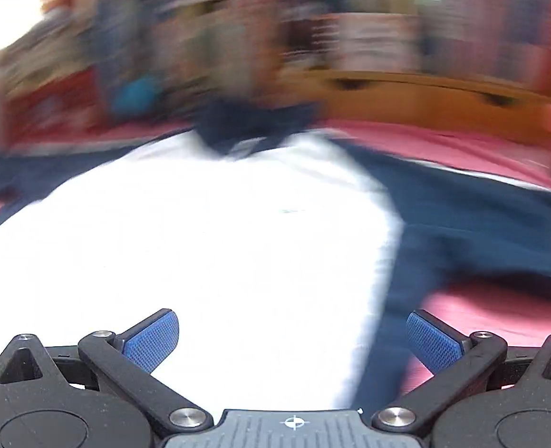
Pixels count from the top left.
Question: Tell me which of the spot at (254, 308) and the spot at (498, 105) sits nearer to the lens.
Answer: the spot at (254, 308)

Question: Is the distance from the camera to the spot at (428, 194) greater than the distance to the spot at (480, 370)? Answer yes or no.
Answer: yes

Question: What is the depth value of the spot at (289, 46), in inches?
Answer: 21.3 inches

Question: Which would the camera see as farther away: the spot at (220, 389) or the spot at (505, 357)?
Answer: the spot at (220, 389)

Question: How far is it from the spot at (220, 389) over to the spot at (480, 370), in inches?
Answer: 4.9 inches

